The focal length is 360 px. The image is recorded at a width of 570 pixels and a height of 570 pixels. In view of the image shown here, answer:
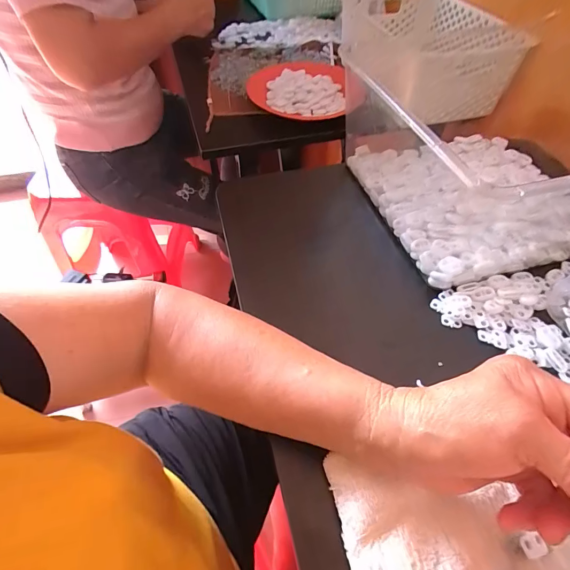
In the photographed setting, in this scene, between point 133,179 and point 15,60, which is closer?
point 15,60

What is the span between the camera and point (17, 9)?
47.4 cm

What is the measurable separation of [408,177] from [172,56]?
25.03 inches

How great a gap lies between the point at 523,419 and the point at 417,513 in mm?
105

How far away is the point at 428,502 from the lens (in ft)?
0.78

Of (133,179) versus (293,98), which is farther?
(133,179)

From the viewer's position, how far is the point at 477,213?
414 mm

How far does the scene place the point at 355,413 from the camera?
0.22m

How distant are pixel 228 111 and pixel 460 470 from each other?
590 millimetres

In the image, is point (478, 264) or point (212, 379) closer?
point (212, 379)

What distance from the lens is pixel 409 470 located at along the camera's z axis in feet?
0.67

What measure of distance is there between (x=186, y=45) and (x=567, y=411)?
34.72 inches

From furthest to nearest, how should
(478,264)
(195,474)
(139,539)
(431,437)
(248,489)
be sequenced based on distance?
(248,489) → (195,474) → (478,264) → (139,539) → (431,437)

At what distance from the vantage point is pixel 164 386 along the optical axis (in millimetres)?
287

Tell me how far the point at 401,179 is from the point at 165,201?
21.71 inches

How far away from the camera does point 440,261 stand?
372 mm

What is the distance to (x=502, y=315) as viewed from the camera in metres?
0.35

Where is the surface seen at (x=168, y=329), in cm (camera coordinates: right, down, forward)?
(-9.1, 3.4, 27.9)

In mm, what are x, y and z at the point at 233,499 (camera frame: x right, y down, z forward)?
(-73, 301, 503)

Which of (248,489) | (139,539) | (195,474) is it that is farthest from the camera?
(248,489)

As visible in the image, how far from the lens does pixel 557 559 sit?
223 millimetres

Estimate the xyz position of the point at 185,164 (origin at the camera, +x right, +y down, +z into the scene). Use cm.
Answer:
(-23.1, -28.0, 83.0)

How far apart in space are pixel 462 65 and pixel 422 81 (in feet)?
0.23
